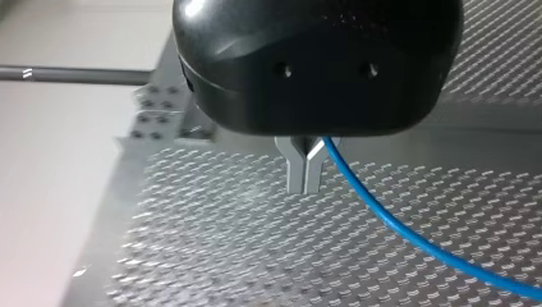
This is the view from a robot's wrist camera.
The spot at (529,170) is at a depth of 48 cm.
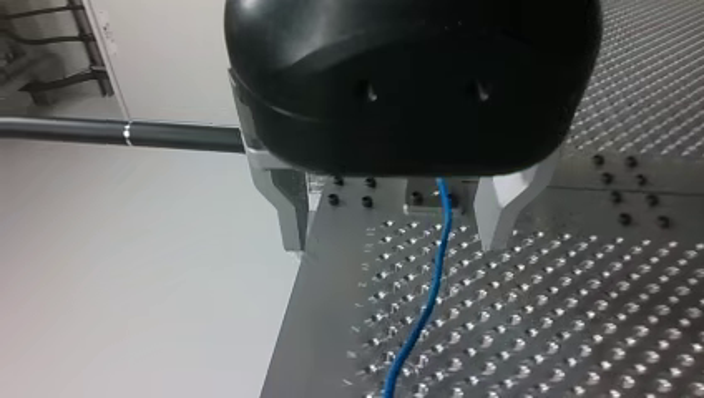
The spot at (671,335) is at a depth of 33 cm.
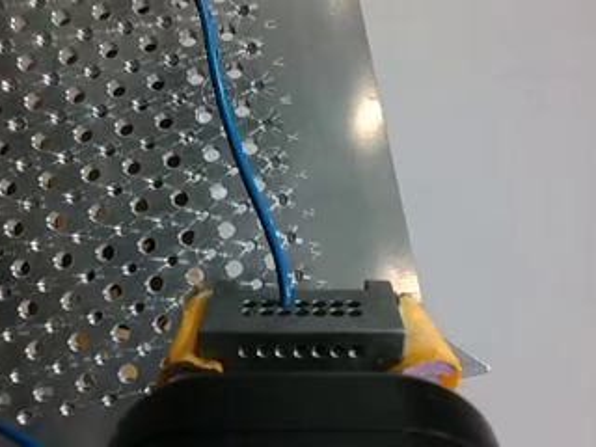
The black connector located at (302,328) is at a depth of 11 cm.
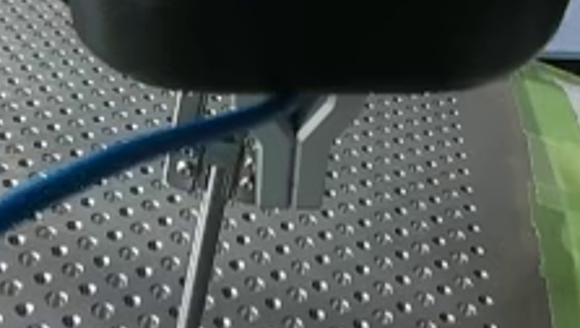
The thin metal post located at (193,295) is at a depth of 26 cm.
